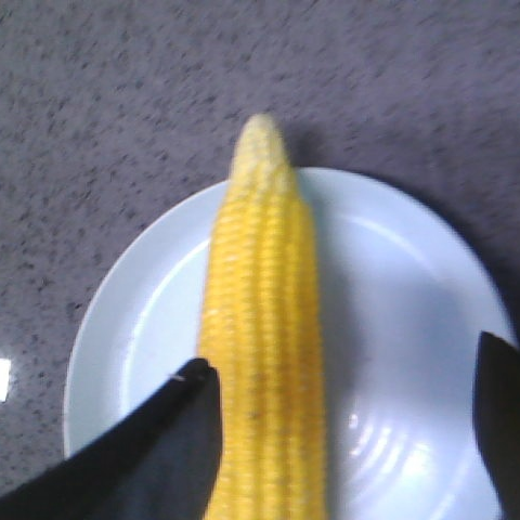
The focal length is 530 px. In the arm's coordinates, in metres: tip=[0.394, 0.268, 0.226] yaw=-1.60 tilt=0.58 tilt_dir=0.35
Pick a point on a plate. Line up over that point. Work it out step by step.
Plate: pixel (410, 297)
Spot straight below the gripper: (412, 369)
Error right in the image ~ 0.001 m
Error up in the image ~ 0.028 m
Image right, in the arm's axes = (cos(yaw), sin(yaw)) = (cos(-1.60), sin(-1.60)) = (-0.029, -1.000)
Image up, in the arm's axes = (-sin(yaw), cos(yaw)) = (1.000, -0.029)
Move = error right * image right + error up * image up = 0.001 * (-0.029, -1.000) + 0.028 * (1.000, -0.029) = (0.028, -0.002) m
Goal = tip + move = (0.394, 0.268) + (0.028, -0.002) = (0.422, 0.266) m
Length of the move = sqrt(0.028**2 + (-0.002)**2) = 0.028 m
Lined up before moving (within 0.02 m)? 0.028 >= 0.02, so no
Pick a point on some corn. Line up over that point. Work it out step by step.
Corn: pixel (260, 314)
Spot straight below the gripper: (412, 369)
Error right in the image ~ -0.043 m
Error up in the image ~ 0.021 m
Image right, in the arm's axes = (cos(yaw), sin(yaw)) = (cos(-1.60), sin(-1.60)) = (-0.029, -1.000)
Image up, in the arm's axes = (-sin(yaw), cos(yaw)) = (1.000, -0.029)
Move = error right * image right + error up * image up = -0.043 * (-0.029, -1.000) + 0.021 * (1.000, -0.029) = (0.022, 0.042) m
Goal = tip + move = (0.394, 0.268) + (0.022, 0.042) = (0.416, 0.310) m
Length of the move = sqrt(0.022**2 + 0.042**2) = 0.047 m
Lined up before moving (within 0.02 m)? 0.047 >= 0.02, so no
